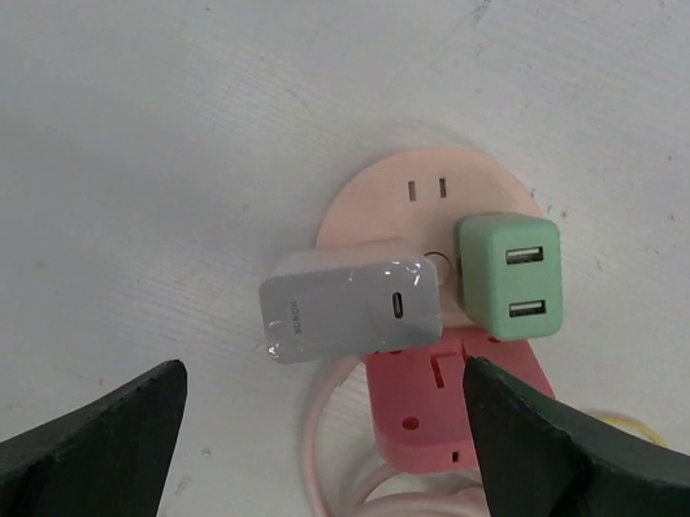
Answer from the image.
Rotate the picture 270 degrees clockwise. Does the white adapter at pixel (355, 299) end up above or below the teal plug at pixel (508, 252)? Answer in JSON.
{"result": "below"}

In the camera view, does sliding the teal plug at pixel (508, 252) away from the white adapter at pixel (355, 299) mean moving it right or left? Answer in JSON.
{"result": "right"}

